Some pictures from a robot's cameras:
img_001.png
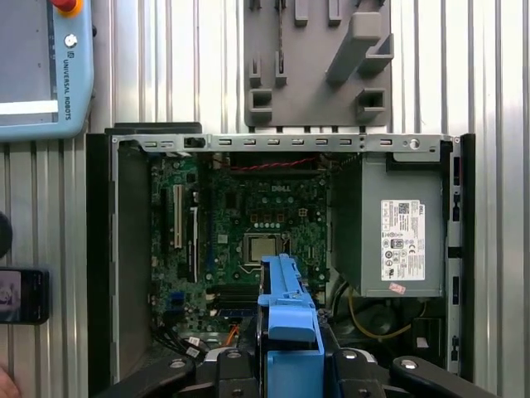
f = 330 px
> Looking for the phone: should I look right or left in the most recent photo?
Left.
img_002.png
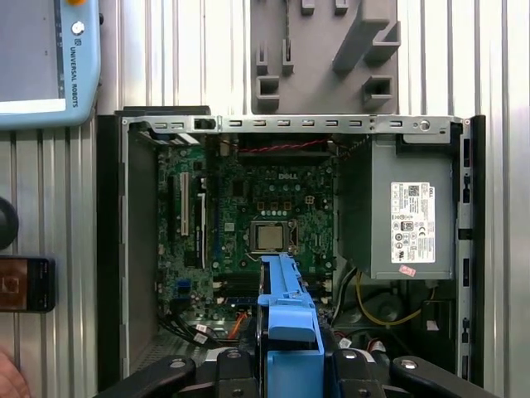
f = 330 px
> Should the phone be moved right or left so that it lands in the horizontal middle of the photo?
Right.
